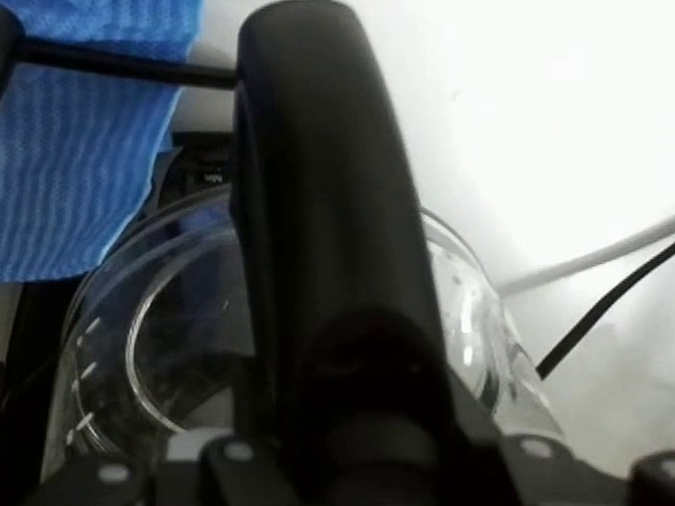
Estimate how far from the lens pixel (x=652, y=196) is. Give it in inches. About 14.6 inches.
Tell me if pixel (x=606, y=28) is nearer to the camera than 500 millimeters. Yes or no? Yes.
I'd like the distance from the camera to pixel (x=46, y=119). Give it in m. About 0.272 meters.
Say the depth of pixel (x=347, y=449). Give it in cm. About 13.9 centimeters.
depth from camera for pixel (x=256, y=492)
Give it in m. About 0.113 meters.
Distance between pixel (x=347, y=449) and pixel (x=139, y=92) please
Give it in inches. About 6.9 inches.
